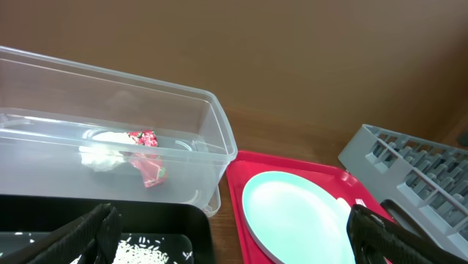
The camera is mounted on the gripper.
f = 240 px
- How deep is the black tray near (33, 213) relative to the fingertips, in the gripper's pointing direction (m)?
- 0.092 meters.
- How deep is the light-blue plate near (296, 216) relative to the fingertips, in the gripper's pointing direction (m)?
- 0.196 meters.
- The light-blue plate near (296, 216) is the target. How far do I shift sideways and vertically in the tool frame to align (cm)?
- Right 9.4 centimeters, then down 20.0 centimeters.
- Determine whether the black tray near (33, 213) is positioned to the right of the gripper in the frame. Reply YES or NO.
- NO.
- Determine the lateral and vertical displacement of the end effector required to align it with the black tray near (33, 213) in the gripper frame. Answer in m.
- Left 0.187 meters, then down 0.092 meters.
